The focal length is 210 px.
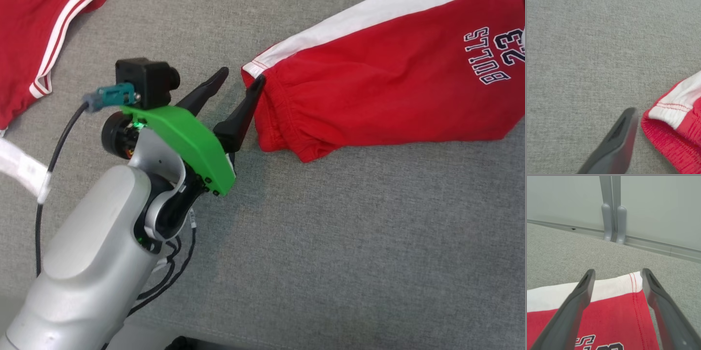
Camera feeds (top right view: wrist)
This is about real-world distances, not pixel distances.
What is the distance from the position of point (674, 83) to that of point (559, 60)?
0.09 meters

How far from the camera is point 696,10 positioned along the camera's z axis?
241mm

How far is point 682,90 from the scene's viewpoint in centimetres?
15.7

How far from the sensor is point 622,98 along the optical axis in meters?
0.16

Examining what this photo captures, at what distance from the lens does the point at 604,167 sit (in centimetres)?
7.4

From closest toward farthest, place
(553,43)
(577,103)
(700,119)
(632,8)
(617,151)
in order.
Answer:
(617,151), (700,119), (577,103), (553,43), (632,8)

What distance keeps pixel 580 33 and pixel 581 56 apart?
24mm

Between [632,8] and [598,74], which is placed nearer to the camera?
[598,74]

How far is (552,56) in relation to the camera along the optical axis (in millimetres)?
174

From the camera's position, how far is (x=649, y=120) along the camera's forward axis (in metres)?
0.15

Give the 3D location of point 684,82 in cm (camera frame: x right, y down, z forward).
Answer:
(5.7, -0.4, 16.5)

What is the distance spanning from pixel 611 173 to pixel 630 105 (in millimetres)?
84

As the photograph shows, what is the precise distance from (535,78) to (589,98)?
38 millimetres

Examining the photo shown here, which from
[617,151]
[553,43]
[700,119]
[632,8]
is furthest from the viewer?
[632,8]

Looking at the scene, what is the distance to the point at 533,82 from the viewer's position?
0.526 feet

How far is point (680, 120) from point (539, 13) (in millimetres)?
147

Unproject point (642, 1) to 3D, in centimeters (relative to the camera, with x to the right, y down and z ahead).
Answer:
(3.1, -9.2, 23.0)

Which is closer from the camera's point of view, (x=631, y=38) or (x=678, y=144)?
(x=678, y=144)

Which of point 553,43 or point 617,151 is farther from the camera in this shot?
point 553,43

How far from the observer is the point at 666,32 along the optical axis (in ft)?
0.68

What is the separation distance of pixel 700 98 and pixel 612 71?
0.07 meters

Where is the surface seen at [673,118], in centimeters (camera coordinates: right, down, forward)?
(4.0, 2.1, 13.6)

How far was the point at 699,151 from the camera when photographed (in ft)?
0.41
